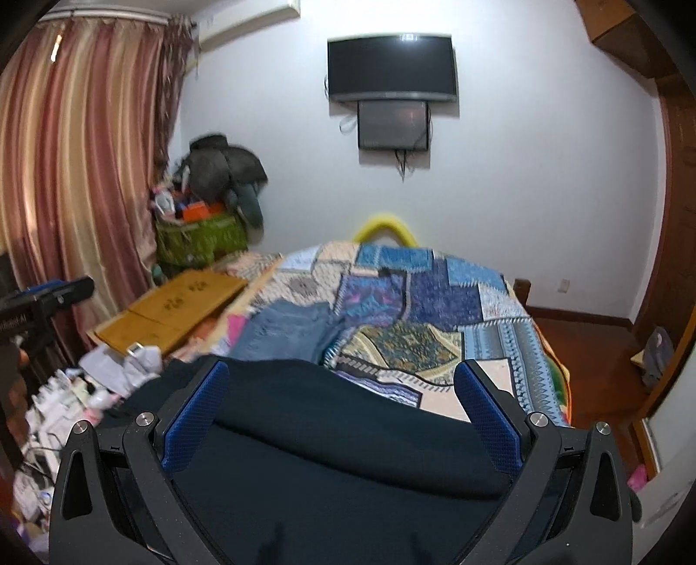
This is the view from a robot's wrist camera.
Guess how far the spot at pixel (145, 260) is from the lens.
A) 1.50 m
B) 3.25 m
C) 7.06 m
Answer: A
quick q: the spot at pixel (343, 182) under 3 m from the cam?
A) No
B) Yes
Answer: B
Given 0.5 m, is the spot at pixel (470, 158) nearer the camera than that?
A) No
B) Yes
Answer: A
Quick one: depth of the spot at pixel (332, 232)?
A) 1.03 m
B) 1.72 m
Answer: B
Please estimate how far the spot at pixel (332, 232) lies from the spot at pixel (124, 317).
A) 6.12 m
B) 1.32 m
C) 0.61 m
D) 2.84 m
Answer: B
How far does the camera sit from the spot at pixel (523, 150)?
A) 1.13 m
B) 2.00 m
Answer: A
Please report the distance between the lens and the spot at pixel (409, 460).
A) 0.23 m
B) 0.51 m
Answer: A
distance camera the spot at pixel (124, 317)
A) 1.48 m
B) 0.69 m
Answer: B
